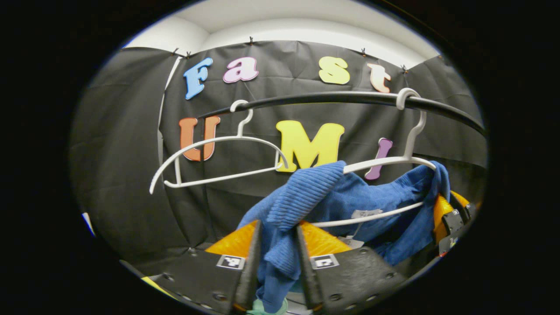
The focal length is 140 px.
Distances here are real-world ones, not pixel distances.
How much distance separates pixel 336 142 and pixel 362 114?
232 mm

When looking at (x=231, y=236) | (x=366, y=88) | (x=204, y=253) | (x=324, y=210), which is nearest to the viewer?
(x=204, y=253)

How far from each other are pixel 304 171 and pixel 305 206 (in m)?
0.035

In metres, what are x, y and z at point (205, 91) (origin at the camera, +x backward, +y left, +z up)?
(-0.633, 0.418, 0.452)

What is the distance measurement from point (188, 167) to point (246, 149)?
1.334 feet

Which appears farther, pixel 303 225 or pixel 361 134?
pixel 361 134

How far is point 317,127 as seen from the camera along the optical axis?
62.2 cm

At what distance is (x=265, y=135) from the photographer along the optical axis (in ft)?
2.135

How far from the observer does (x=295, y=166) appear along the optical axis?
0.655m

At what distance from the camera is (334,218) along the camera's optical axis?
0.144 m

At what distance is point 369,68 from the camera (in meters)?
0.526

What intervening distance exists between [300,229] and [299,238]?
16 millimetres

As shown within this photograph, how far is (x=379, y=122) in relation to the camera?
0.585 m

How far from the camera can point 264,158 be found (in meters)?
0.675

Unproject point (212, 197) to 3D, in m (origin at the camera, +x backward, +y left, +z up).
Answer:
(-0.743, 0.392, -0.254)

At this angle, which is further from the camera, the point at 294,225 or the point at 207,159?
the point at 207,159

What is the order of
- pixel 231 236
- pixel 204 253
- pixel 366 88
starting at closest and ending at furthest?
pixel 204 253, pixel 231 236, pixel 366 88

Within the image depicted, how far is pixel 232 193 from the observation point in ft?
2.375

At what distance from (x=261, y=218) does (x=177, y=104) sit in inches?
36.40

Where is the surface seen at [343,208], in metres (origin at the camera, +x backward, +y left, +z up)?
(-0.139, -0.074, -0.062)

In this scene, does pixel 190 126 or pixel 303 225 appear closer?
pixel 303 225

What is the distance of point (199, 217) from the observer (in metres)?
0.818

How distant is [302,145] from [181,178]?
0.767 metres
